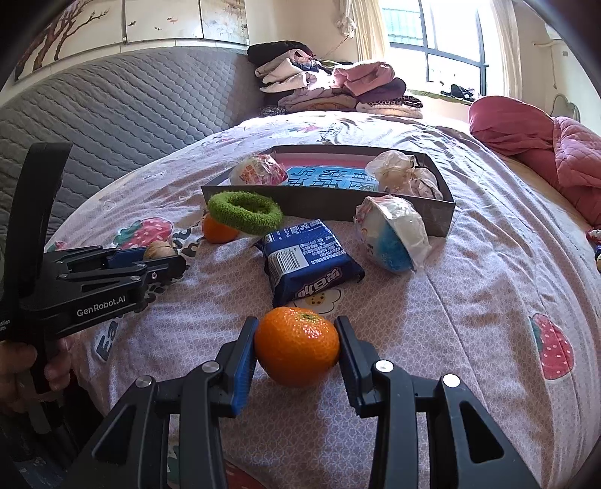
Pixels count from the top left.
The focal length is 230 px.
the tangerine at (297,343) span across - 37 millimetres
greater camera distance (the box, the plastic-wrapped bun at (389,226)) - The box
